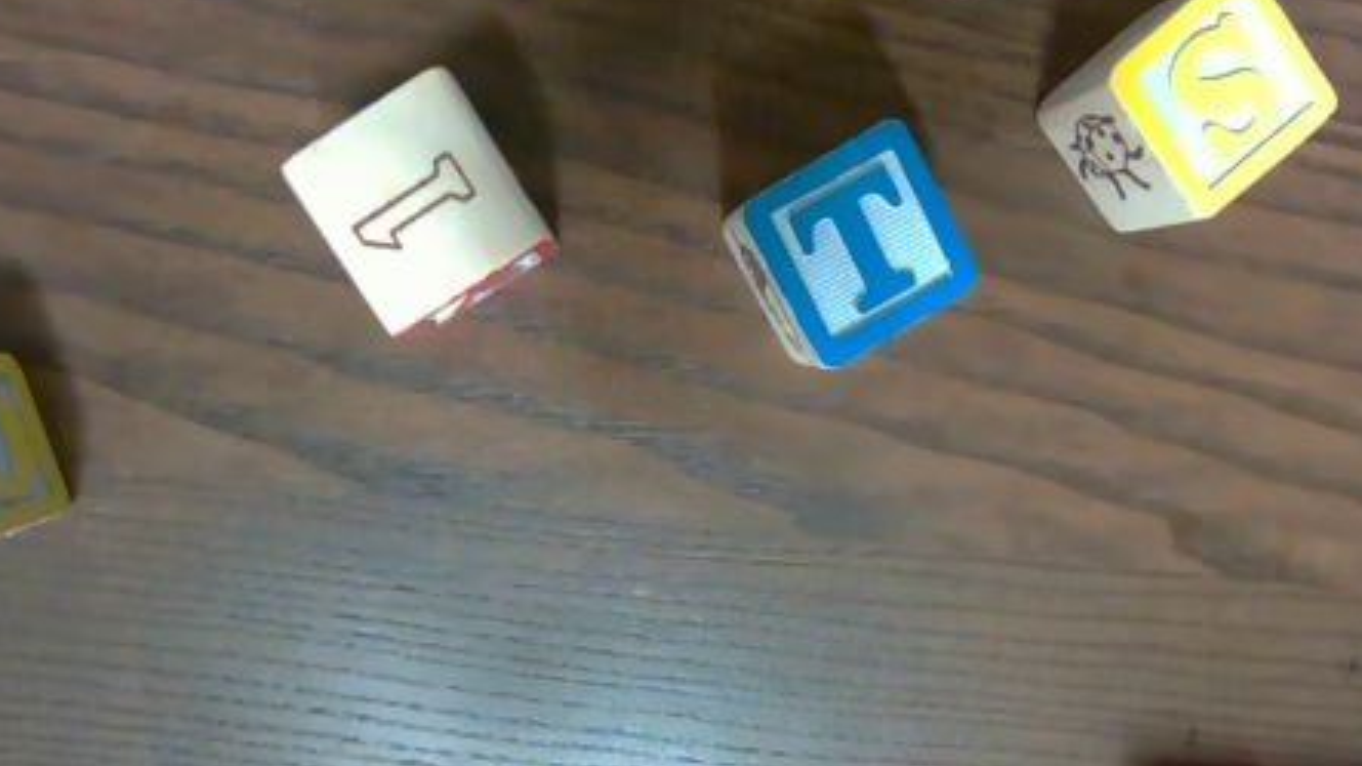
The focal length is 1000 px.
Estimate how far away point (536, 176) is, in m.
0.181
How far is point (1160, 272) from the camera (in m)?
0.196
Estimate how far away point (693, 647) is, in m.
0.201
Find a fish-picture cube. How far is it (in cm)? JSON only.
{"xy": [1179, 118], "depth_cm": 16.1}
